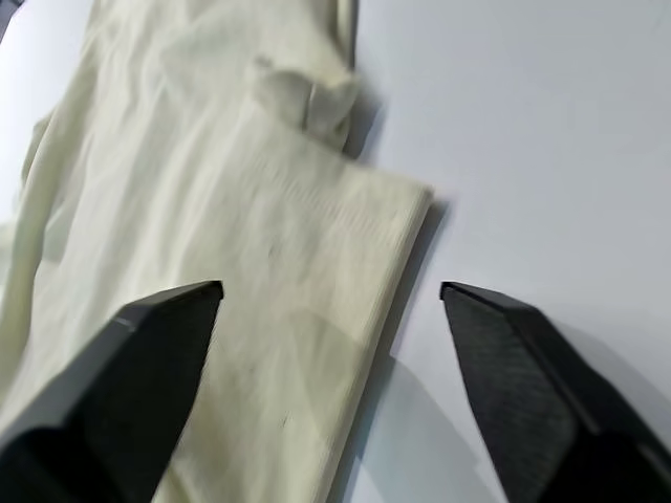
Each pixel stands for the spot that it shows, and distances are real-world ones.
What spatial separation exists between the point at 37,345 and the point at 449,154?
278 millimetres

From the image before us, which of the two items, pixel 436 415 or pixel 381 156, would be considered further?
pixel 381 156

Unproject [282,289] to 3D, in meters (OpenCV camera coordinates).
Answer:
(-0.021, 0.009, 0.129)

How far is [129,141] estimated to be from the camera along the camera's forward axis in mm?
215

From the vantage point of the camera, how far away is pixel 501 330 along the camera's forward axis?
0.068m

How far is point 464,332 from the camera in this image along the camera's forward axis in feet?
0.279

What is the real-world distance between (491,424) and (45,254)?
12.05 inches

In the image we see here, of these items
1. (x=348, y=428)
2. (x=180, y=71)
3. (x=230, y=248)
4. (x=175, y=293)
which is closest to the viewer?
(x=175, y=293)

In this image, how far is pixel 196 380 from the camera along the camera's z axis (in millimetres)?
86

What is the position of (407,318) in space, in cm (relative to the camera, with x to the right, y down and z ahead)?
(2.5, 1.7, 11.0)

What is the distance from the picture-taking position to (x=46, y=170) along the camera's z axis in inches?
9.66

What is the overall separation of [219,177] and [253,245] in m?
0.039

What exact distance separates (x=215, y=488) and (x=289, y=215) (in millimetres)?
109

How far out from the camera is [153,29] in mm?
243

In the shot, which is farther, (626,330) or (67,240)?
(67,240)

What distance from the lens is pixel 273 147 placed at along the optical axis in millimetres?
141

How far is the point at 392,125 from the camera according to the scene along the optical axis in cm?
12.9

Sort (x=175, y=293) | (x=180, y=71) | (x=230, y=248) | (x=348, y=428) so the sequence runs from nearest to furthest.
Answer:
1. (x=175, y=293)
2. (x=348, y=428)
3. (x=230, y=248)
4. (x=180, y=71)

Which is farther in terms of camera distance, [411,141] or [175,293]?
[411,141]

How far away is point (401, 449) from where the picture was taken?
10.2cm

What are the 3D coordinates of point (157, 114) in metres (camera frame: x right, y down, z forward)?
(-0.115, -0.100, 0.206)

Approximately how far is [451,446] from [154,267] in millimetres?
155
